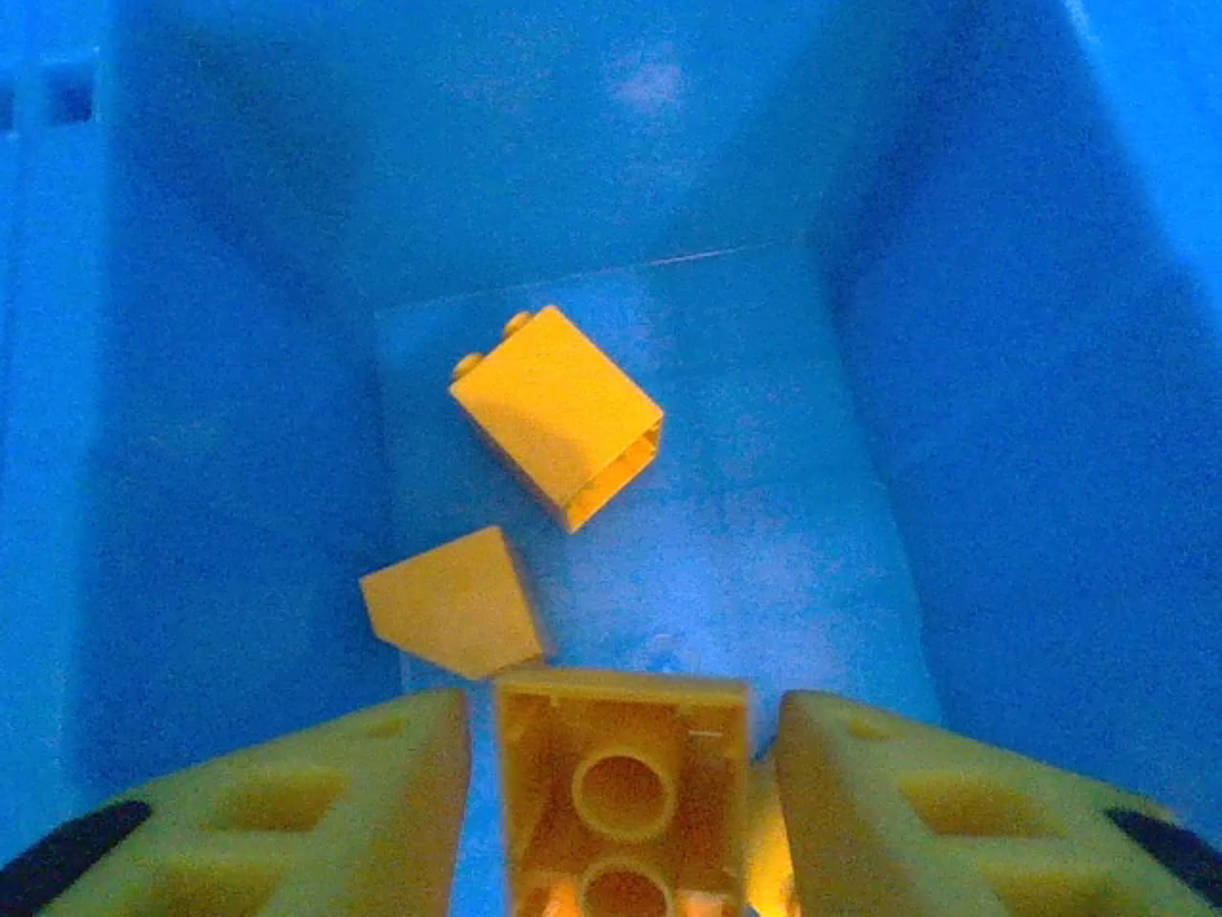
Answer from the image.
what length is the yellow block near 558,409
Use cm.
about 4.8 centimeters
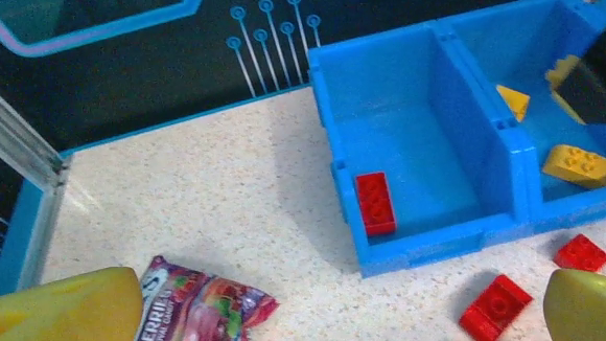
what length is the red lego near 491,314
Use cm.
about 5.9 centimeters
